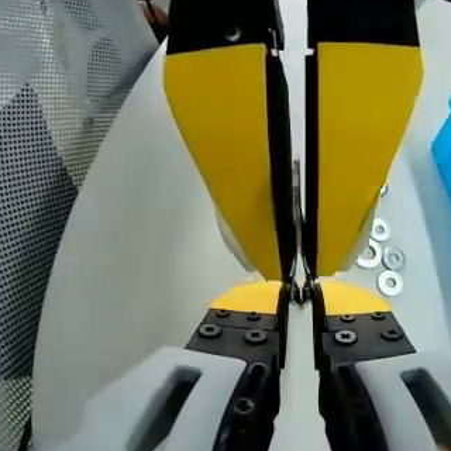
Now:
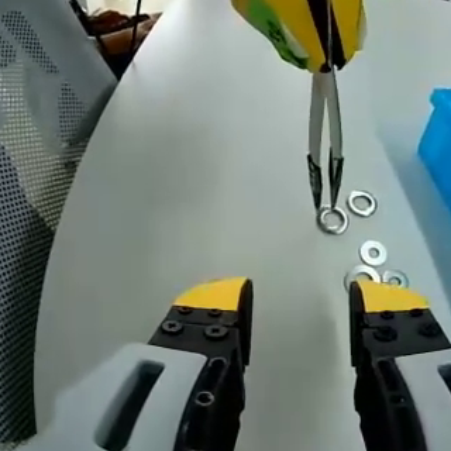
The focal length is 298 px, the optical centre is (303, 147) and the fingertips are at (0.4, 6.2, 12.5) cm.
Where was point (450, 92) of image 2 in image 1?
out of view
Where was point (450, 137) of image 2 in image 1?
out of view
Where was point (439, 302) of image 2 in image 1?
[430, 288]
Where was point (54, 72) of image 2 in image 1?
[99, 27]
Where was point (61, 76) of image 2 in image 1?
[106, 32]
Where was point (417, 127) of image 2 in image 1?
[434, 127]
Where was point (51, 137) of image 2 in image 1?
[83, 93]
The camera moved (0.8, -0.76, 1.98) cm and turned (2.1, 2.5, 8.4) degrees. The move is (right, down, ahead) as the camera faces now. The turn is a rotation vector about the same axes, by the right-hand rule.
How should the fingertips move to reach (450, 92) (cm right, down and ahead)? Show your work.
Match in image 1: out of view, so can't triangulate
Depth by eye ≈ 19.6 cm
Right of the camera ≈ 10.7 cm
Down from the camera ≈ -4.0 cm
From the fingertips = (right, down, depth) - fingertips = (10.7, -4.0, 19.6) - (0.4, 6.2, 12.5) = (10.3, -10.2, 7.1) cm
Would the fingertips close on that exact spot? no
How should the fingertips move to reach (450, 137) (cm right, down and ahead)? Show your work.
Match in image 1: out of view, so can't triangulate
Depth by eye ≈ 18.0 cm
Right of the camera ≈ 9.7 cm
Down from the camera ≈ -0.7 cm
From the fingertips = (right, down, depth) - fingertips = (9.7, -0.7, 18.0) - (0.4, 6.2, 12.5) = (9.3, -6.9, 5.5) cm
Would the fingertips close on that exact spot? no
